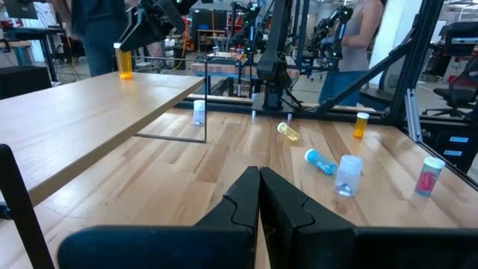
Q: how far left-right is the blue bottle at pixel (x=314, y=157) relative to the hand
I need it in metres. Round it.
A: right 0.13
Q: What's the approach distance from the fingertips to the blue bottle at pixel (x=314, y=157), in metres? Round it. Leave out the unit.
A: 0.34
Q: Which direction, left or right, aligns the end effector with the white cap at pixel (x=432, y=161)?
A: right
